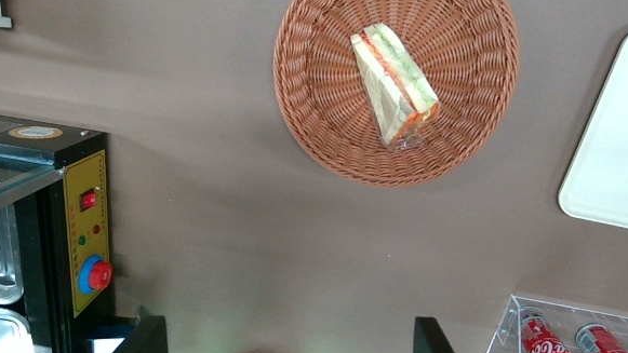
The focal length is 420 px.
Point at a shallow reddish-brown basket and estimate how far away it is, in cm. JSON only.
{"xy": [310, 107], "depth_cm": 56.0}
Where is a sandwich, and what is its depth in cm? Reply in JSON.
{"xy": [395, 87], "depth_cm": 45.9}
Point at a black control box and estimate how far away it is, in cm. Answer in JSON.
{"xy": [79, 239], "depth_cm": 57.9}
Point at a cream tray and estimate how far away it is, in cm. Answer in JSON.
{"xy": [624, 152], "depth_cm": 56.4}
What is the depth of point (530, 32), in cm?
52.5
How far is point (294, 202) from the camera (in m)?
0.630
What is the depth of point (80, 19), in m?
0.560
